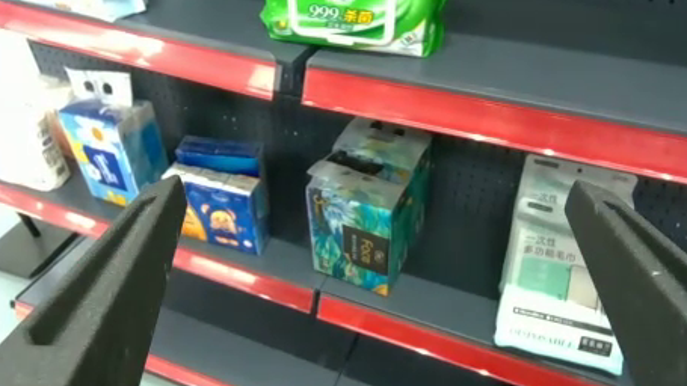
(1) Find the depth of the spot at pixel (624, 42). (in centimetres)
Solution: 57
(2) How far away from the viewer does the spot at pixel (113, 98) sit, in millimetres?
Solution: 825
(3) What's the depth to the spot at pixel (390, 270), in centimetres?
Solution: 73
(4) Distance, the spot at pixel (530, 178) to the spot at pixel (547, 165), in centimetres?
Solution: 4
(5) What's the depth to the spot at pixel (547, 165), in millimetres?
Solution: 784
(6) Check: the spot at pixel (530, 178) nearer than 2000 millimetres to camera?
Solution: yes
